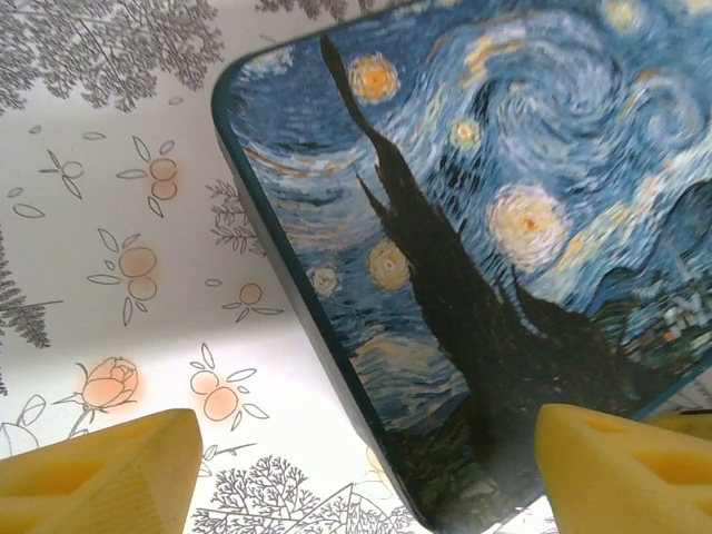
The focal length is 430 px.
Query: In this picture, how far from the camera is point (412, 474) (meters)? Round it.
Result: Approx. 0.10 m.
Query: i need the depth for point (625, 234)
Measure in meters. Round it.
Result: Approx. 0.12 m.
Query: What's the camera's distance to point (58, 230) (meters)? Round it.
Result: Approx. 0.16 m.
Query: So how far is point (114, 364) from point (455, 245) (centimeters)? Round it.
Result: Approx. 13 cm.
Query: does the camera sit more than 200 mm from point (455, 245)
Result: No.
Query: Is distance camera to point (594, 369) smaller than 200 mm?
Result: Yes.
